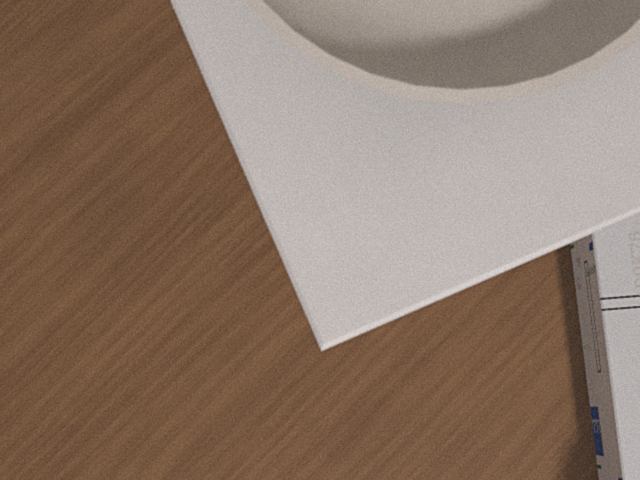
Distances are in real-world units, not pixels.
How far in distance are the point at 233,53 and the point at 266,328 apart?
249 mm

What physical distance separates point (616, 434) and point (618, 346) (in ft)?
0.12

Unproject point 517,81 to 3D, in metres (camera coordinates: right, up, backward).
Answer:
(0.041, 0.033, -0.212)

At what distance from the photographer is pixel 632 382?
429mm

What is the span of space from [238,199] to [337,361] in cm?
9.0

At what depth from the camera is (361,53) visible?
22.2 centimetres

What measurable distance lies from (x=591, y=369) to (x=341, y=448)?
11.9cm

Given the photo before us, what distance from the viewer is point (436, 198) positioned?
0.759 feet

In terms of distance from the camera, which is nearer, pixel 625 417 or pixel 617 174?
pixel 617 174

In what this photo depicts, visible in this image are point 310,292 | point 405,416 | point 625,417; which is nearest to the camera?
point 310,292

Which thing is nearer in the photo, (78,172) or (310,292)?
(310,292)

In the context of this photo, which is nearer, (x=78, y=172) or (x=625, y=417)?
(x=625, y=417)

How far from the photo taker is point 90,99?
1.600 feet

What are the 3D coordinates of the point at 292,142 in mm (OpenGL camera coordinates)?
(-6, 23, -233)

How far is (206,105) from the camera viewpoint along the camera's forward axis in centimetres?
48.8

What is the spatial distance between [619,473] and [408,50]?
267 mm

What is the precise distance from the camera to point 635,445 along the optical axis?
42.5 cm

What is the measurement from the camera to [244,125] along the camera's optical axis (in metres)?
0.23

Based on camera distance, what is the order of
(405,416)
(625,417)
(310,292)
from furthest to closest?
(405,416) → (625,417) → (310,292)

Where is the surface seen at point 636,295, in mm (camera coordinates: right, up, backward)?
(136, -24, -435)

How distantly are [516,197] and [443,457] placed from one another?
0.26 meters

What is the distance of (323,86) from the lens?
23.6cm

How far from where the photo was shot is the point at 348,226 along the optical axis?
23.0 centimetres
